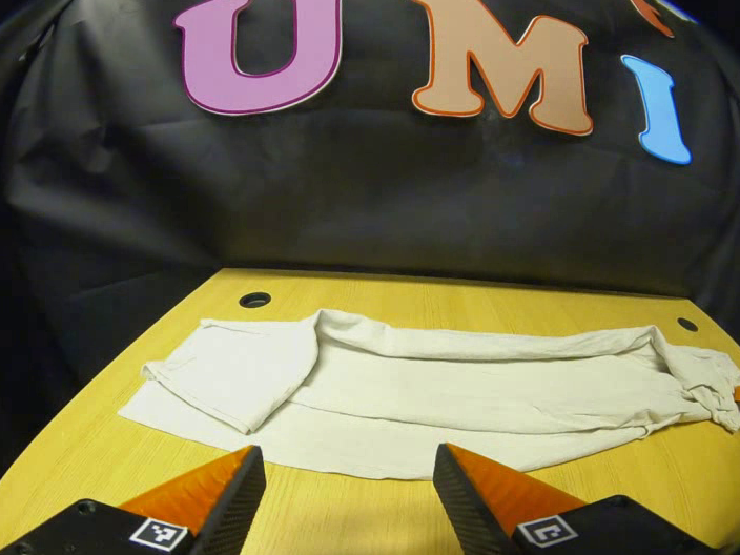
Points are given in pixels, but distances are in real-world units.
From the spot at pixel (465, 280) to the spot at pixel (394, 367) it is 11.6 inches.
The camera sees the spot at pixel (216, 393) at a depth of 11.8 inches.
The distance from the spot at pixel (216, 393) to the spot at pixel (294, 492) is 6.2 inches.
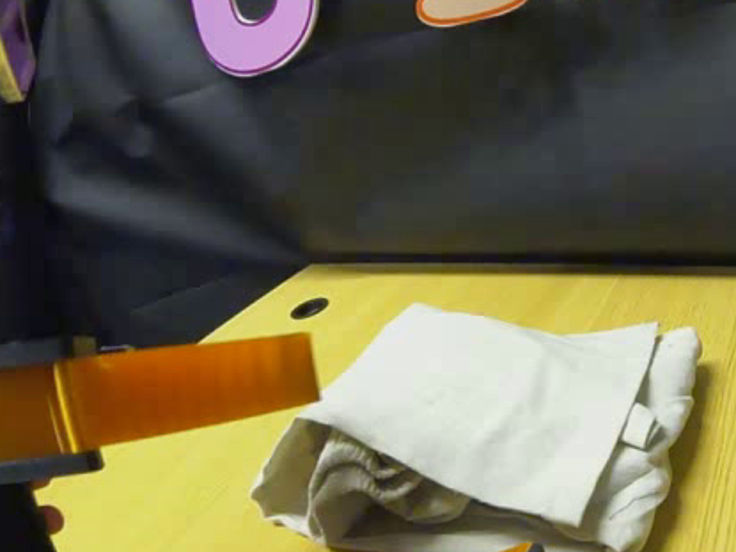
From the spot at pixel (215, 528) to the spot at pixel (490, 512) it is 9.8 inches.
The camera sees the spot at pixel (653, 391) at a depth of 12.6 inches.
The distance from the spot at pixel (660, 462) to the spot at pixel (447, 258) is 19.9 inches.
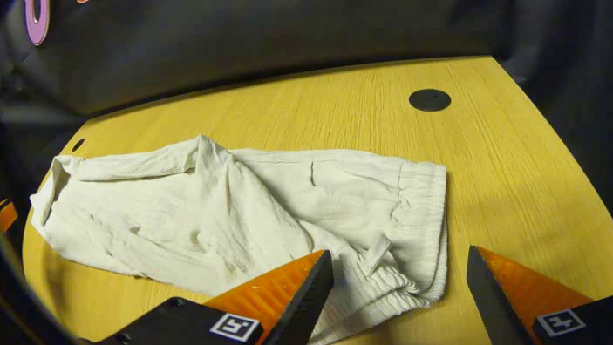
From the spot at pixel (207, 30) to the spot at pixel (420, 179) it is 16.5 inches.
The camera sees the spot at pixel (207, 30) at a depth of 15.5 inches.
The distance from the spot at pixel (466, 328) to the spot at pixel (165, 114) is 21.9 inches.
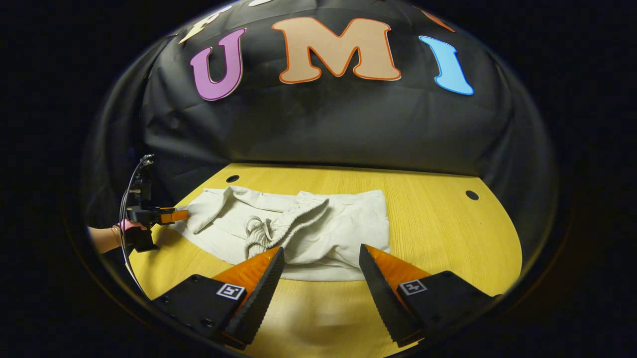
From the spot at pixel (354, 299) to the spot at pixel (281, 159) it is 21.6 inches.
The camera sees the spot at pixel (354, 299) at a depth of 7.2 inches.
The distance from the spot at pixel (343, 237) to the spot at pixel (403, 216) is 7.9 inches.
